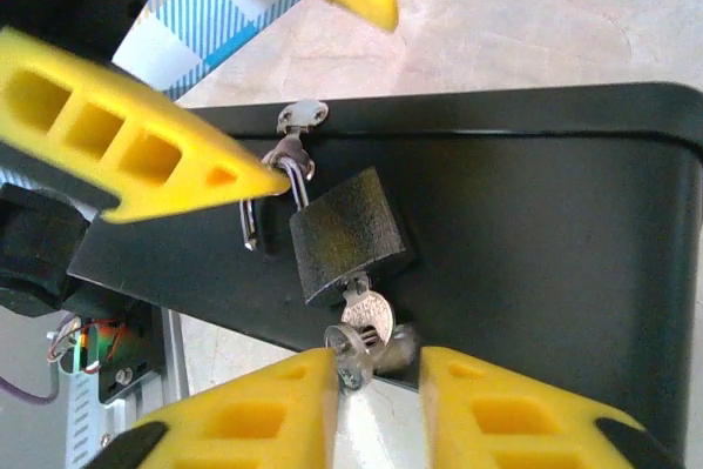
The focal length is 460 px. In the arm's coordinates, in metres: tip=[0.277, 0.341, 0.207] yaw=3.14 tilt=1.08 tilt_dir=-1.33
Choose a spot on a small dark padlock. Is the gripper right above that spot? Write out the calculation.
Small dark padlock: at (347, 232)
Spot straight below the gripper: (412, 388)
Error right in the image ≈ -0.011 m
Error up in the image ≈ 0.039 m
Image right, in the arm's axes = (cos(yaw), sin(yaw)) = (cos(3.14), sin(3.14)) = (-1.000, 0.002)
Image up, in the arm's axes = (-sin(yaw), cos(yaw)) = (-0.002, -1.000)
Move = error right × image right + error up × image up = -0.011 × (-1.000, 0.002) + 0.039 × (-0.002, -1.000) = (0.011, -0.039) m
Target = tip + move = (0.277, 0.341) + (0.011, -0.039) = (0.288, 0.302) m
Distance to move = √(0.011² + (-0.039)²) = 0.041 m
Lined up (within 0.02 m)? 0.041 ≥ 0.02, so no
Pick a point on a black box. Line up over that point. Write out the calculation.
Black box: at (563, 219)
Spot straight below the gripper: (412, 388)
Error right in the image ≈ 0.041 m
Error up in the image ≈ 0.034 m
Image right, in the arm's axes = (cos(yaw), sin(yaw)) = (cos(3.14), sin(3.14)) = (-1.000, 0.002)
Image up, in the arm's axes = (-sin(yaw), cos(yaw)) = (-0.002, -1.000)
Move = error right × image right + error up × image up = 0.041 × (-1.000, 0.002) + 0.034 × (-0.002, -1.000) = (-0.041, -0.034) m
Target = tip + move = (0.277, 0.341) + (-0.041, -0.034) = (0.236, 0.307) m
Distance to move = √((-0.041)² + (-0.034)²) = 0.053 m
Lined up already (within 0.02 m)? 0.053 ≥ 0.02, so no
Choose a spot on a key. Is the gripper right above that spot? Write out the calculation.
Key: at (366, 319)
Spot straight below the gripper: (412, 388)
Error right in the image ≈ -0.008 m
Error up in the image ≈ 0.016 m
Image right, in the arm's axes = (cos(yaw), sin(yaw)) = (cos(3.14), sin(3.14)) = (-1.000, 0.002)
Image up, in the arm's axes = (-sin(yaw), cos(yaw)) = (-0.002, -1.000)
Move = error right × image right + error up × image up = -0.008 × (-1.000, 0.002) + 0.016 × (-0.002, -1.000) = (0.008, -0.016) m
Target = tip + move = (0.277, 0.341) + (0.008, -0.016) = (0.285, 0.325) m
Distance to move = √(0.008² + (-0.016)²) = 0.018 m
Lined up (within 0.02 m)? 0.018 < 0.02, so yes
